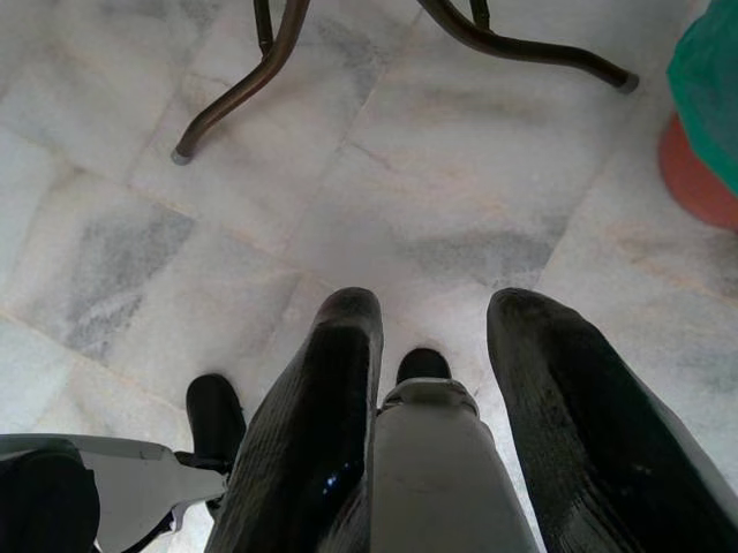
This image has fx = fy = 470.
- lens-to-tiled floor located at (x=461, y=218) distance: 63.3 cm
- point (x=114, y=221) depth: 69.9 cm
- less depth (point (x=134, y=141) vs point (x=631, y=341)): point (x=631, y=341)
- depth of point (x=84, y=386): 67.2 cm
